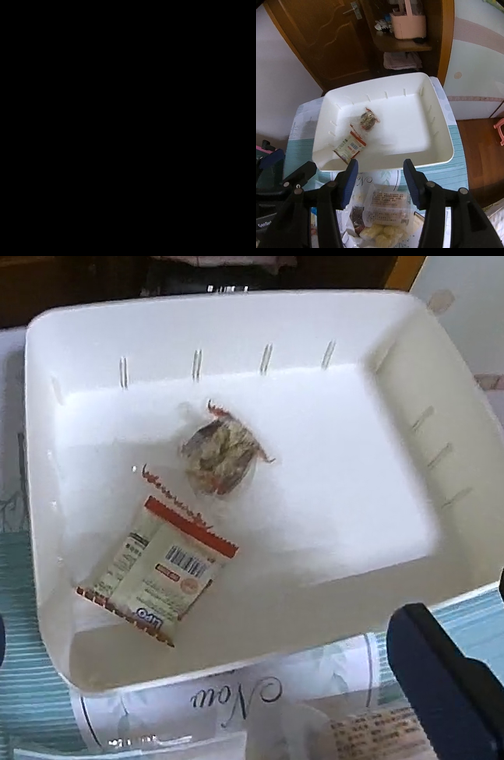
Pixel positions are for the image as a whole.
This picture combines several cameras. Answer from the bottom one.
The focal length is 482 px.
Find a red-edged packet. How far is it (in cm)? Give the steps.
Pixel: (158, 581)
Edge pixels: (120, 546), (198, 598)
Span in pixels = √((198 - 120)² + (598 - 546)²) = 94 px
Physical span ≈ 5.9 cm
Depth = focal length × physical span / span in pixels = 482 × 5.9 / 94 = 30.3 cm
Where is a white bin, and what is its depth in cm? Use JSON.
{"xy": [489, 454], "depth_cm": 29.7}
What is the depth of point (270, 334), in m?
0.37
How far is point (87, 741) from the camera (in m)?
0.26
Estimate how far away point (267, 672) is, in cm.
28.8
